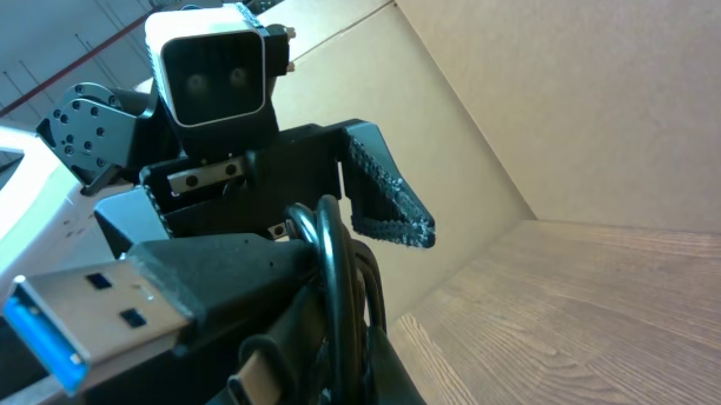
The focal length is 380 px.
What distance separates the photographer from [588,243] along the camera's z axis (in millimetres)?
681

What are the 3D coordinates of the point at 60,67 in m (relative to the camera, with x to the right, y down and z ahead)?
(-2.308, -1.040, 2.926)

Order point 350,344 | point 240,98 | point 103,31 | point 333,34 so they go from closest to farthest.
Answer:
point 350,344 < point 240,98 < point 333,34 < point 103,31

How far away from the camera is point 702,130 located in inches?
16.74

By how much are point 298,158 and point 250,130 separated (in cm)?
2.9

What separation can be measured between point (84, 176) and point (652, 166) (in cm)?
64.7

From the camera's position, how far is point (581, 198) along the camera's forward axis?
2.323ft

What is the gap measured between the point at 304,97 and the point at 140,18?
2.785m

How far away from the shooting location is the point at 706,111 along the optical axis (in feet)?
1.343

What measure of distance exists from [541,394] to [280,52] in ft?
1.567

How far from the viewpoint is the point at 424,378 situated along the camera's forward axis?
64.6 centimetres

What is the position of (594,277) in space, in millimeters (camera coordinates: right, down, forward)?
(361, 115, 585)

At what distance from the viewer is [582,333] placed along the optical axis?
49.4cm

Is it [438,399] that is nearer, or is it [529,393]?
[529,393]

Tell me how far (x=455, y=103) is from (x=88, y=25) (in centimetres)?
323.7

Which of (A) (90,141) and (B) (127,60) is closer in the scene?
(A) (90,141)

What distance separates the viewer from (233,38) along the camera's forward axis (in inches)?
6.22

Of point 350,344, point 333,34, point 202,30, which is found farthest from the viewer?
point 333,34

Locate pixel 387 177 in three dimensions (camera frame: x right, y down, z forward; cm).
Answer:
(1.3, -1.2, 18.7)

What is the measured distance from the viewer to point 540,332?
0.553m

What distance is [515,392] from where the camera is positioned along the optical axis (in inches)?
18.99

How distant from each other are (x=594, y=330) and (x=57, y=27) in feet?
12.709

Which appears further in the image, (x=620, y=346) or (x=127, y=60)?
(x=127, y=60)
